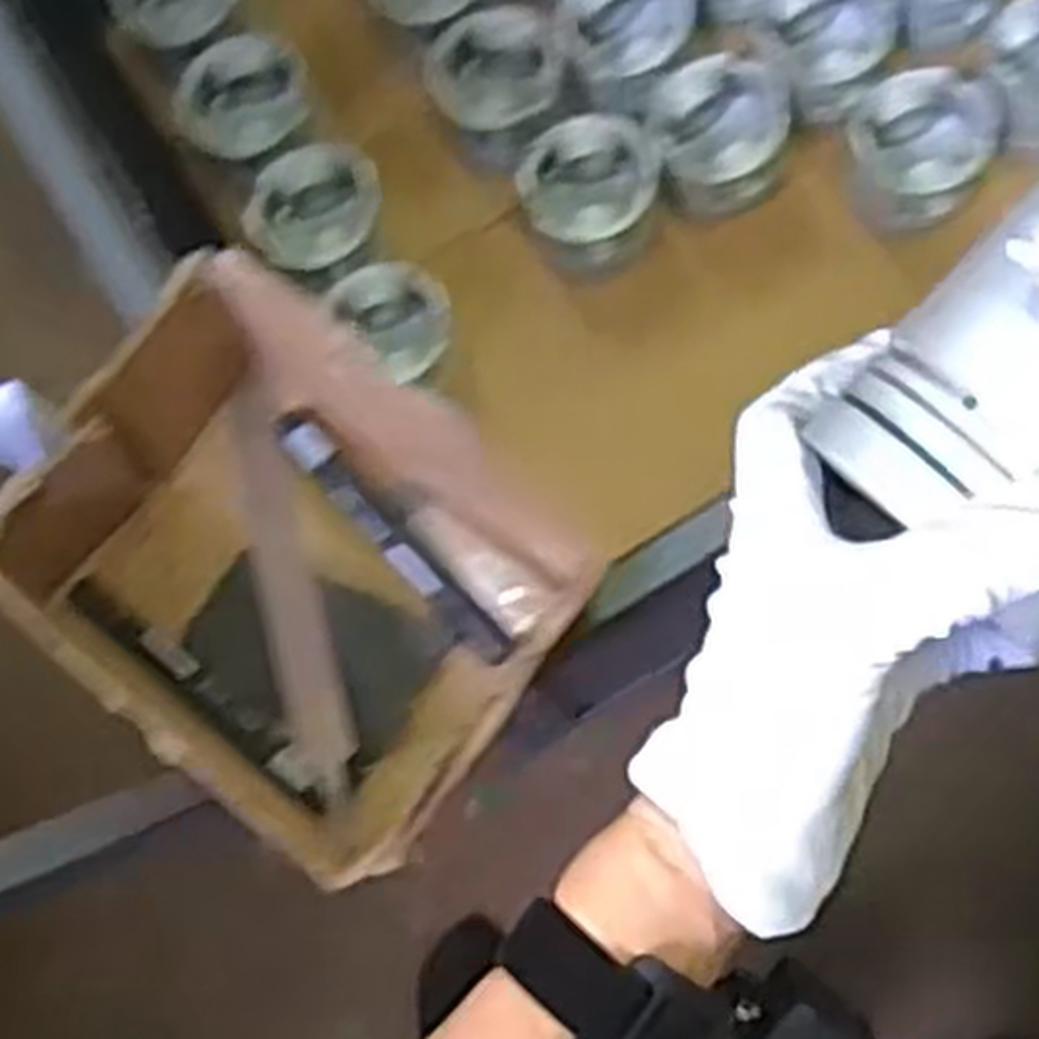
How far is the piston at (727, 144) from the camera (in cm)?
109.4
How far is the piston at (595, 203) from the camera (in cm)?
109.3
